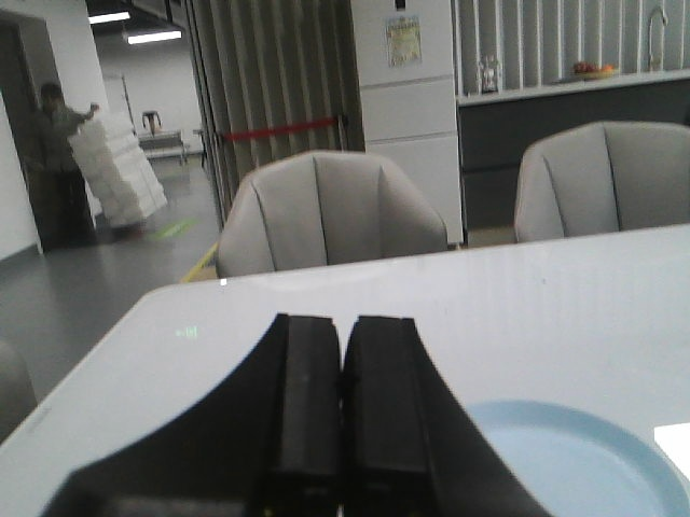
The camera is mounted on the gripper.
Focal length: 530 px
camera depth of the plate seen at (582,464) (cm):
39.3
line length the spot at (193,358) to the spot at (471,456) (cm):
63.1
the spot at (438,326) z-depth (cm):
64.9
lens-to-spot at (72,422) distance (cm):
54.9
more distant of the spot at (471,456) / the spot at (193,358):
spot at (193,358)
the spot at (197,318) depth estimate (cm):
78.5
